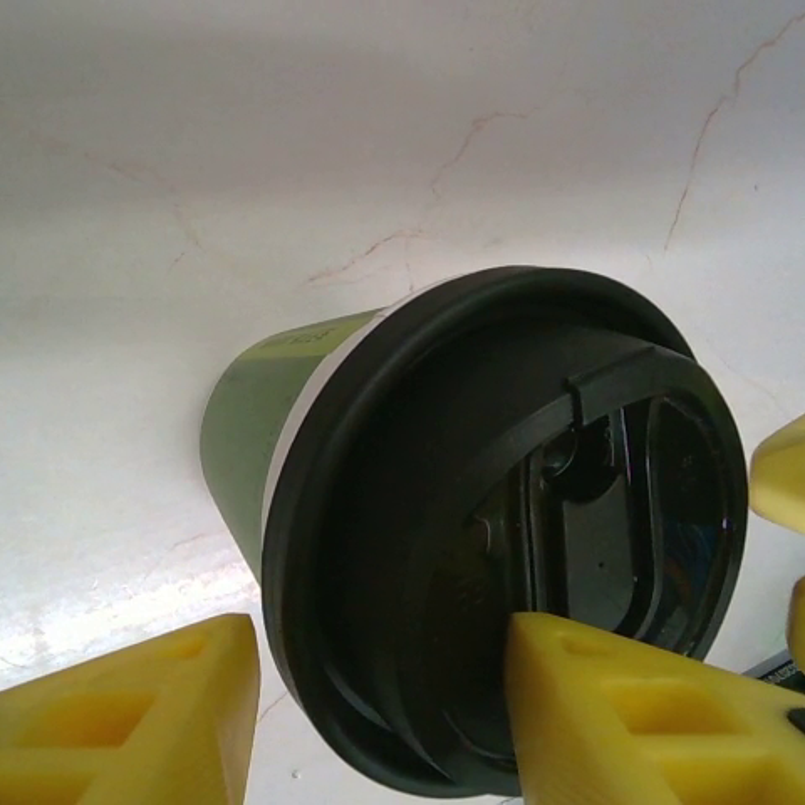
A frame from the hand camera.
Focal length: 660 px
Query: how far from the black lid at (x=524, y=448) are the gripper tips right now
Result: 1.4 in
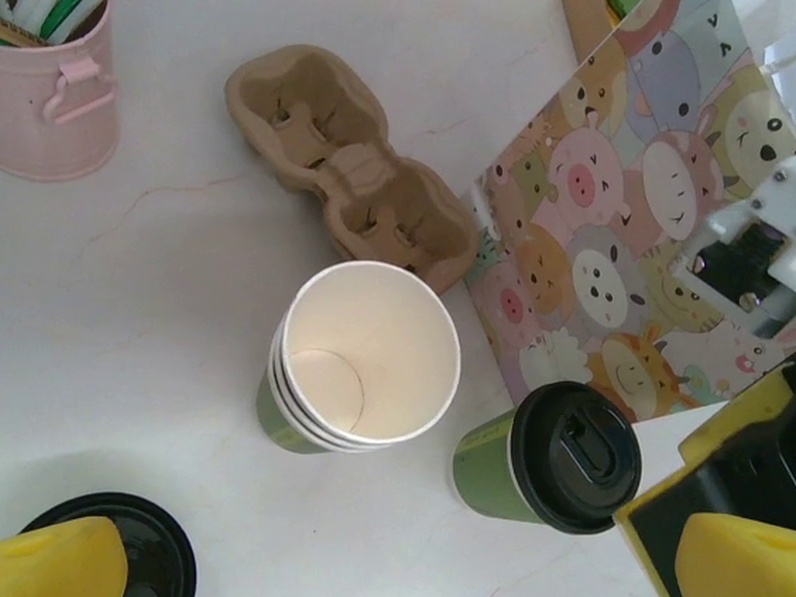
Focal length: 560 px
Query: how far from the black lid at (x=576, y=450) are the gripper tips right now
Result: 9.5 in
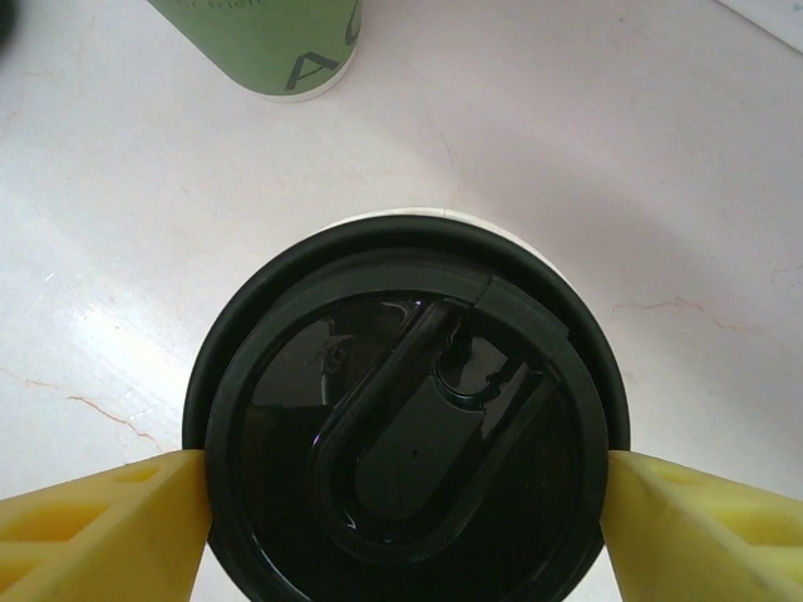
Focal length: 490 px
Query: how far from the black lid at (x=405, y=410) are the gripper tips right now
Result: 0.7 in
